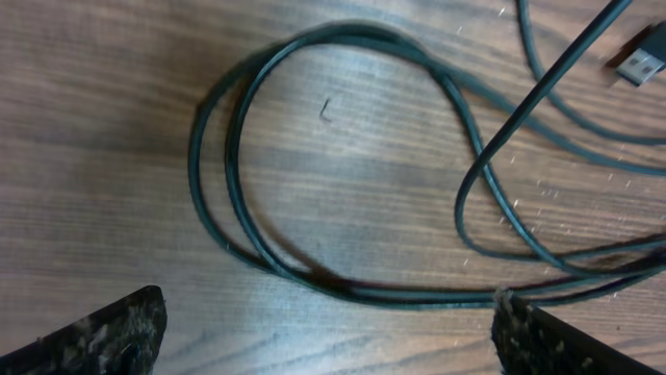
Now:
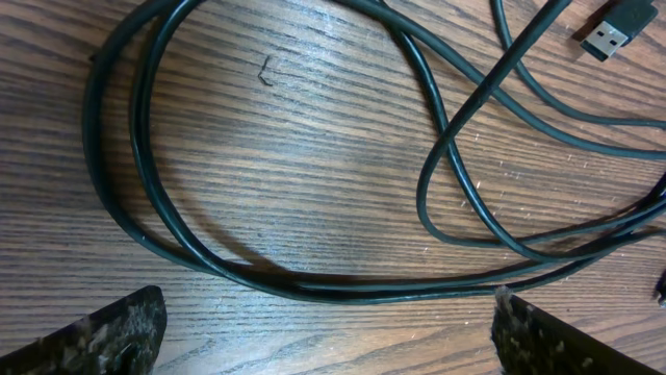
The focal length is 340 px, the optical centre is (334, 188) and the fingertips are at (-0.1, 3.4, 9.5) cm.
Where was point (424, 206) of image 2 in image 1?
[461, 222]
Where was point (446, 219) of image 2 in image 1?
[486, 234]
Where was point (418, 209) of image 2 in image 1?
[457, 224]
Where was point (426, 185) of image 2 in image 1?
[463, 203]
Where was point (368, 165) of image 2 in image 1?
[412, 186]
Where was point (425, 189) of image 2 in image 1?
[462, 206]
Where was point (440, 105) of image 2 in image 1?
[475, 132]
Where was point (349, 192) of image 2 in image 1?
[395, 209]
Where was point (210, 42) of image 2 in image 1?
[283, 89]
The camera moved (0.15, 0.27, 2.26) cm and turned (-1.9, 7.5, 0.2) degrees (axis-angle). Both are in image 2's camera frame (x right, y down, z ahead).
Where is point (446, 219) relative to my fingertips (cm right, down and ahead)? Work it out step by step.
Same point in image 1: (486, 234)
Lens distortion: small
Without the rotation = (486, 234) rotated by (1.9, -7.5, -0.2) degrees = (435, 220)
Shift in x = 435 − 446 = -11 px
Pixels from centre = 435 − 334 = 101 px
Depth = (focal length × move right − pixels from centre × move ahead) / shift = (340 × 0.15 − 101 × 2.26) / (-11) = (51 − 228.26) / (-11) = -177.26 / (-11) = 16.1 cm
Right of the camera = (x − centre x) × depth / focal length = (446 − 334) × 16.1 / 340 = 5.3 cm
Down from the camera = (y − centre y) × depth / focal length = (219 − 188) × 16.1 / 340 = 1.5 cm
From the fingertips = (right, down, depth) − fingertips = (5.3, 1.5, 16.1) − (-0.1, 3.4, 9.5) = (5.4, -1.9, 6.6) cm
Between the fingers? no
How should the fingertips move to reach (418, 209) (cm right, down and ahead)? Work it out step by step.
Same point in image 1: (457, 224)
Lens distortion: small
Without the rotation = (457, 224) rotated by (1.9, -7.5, -0.2) degrees = (409, 211)
Shift in x = 409 − 418 = -9 px, too small to triangulate
Estimated depth ≈ 13.6 cm
Right of the camera = (x − centre x) × depth / focal length = (418 − 334) × 13.6 / 340 = 3.4 cm
Down from the camera = (y − centre y) × depth / focal length = (209 − 188) × 13.6 / 340 = 0.8 cm
From the fingertips = (right, down, depth) − fingertips = (3.4, 0.8, 13.6) − (-0.1, 3.4, 9.5) = (3.5, -2.6, 4.1) cm
Between the fingers? no
